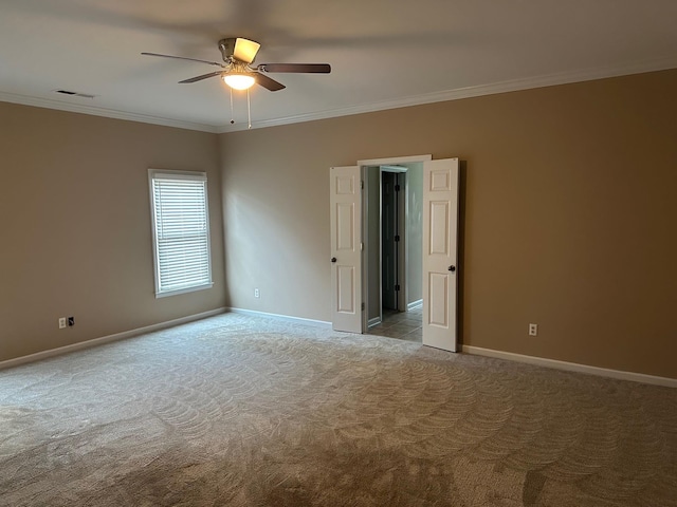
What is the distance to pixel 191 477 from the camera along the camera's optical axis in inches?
104

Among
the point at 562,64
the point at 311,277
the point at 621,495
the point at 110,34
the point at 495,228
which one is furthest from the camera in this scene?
the point at 311,277

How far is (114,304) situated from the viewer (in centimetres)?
548

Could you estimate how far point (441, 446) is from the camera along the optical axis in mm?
2955

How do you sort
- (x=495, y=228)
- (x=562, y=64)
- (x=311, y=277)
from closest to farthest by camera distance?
(x=562, y=64)
(x=495, y=228)
(x=311, y=277)

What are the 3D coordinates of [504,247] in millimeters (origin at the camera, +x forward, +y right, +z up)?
(4551, 1701, 60)

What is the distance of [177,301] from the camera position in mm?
6203

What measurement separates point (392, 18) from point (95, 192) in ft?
13.5

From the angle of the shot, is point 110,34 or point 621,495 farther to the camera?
point 110,34

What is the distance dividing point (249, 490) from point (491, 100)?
4.07 meters

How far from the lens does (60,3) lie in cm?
253

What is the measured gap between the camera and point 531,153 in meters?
4.32

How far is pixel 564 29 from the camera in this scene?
2977 mm

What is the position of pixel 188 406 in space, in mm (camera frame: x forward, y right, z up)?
(3604, -1218, -1243)

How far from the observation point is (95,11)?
8.63ft

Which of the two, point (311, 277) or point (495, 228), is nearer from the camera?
point (495, 228)

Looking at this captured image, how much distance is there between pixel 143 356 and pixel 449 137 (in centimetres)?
409

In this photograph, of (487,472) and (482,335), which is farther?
(482,335)

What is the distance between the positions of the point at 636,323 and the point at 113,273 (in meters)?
5.64

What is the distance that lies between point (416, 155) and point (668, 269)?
8.54 ft

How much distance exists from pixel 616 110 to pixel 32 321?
6118mm

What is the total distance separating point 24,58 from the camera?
345 centimetres

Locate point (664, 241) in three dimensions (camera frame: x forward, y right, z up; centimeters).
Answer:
(378, 278, 10)
